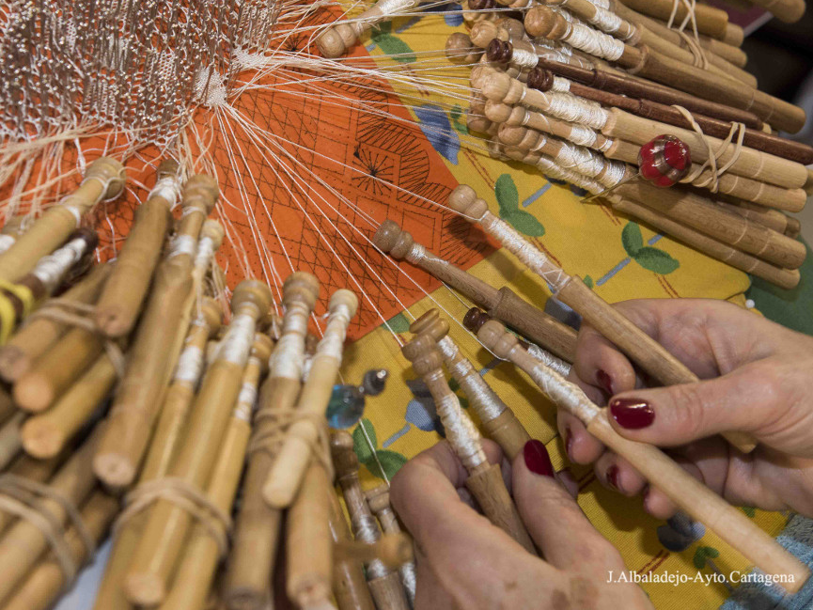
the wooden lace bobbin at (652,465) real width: 0.010 m
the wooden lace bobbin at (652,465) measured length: 0.143 m
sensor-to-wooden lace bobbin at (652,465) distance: 0.301 m
